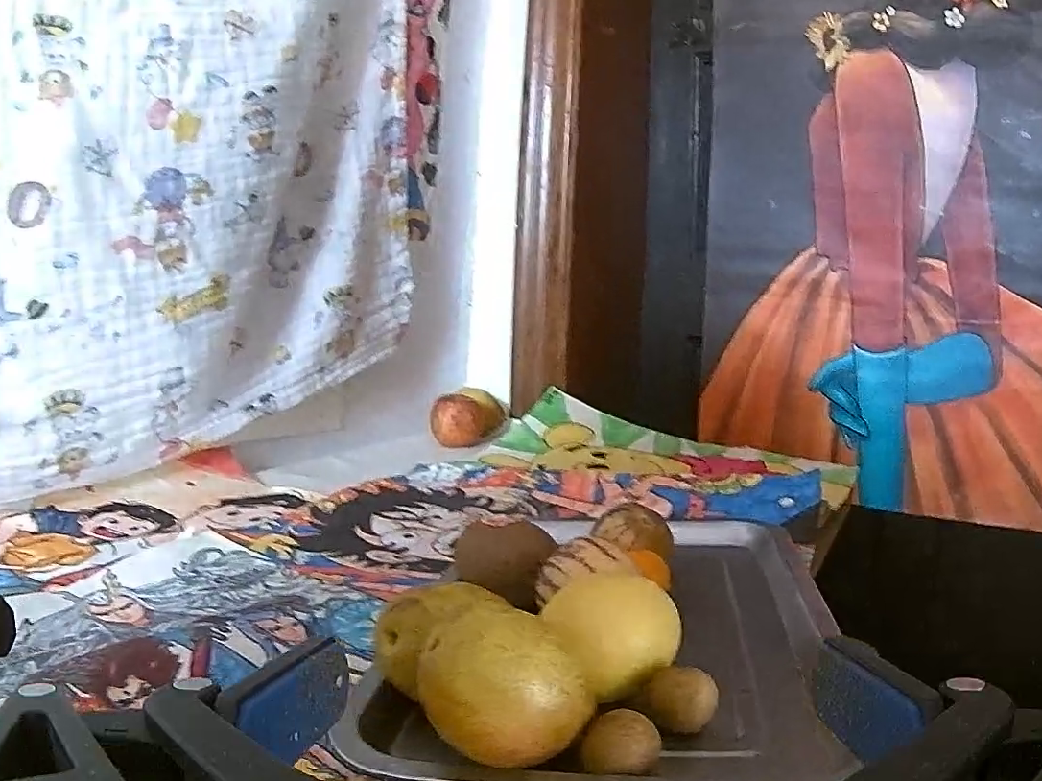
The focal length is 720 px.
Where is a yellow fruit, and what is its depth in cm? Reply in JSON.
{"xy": [616, 624], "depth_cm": 27.0}
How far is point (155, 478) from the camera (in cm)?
52.5
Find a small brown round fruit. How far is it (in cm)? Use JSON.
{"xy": [621, 741], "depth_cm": 22.5}
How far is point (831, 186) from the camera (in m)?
0.863
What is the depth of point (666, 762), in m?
0.243
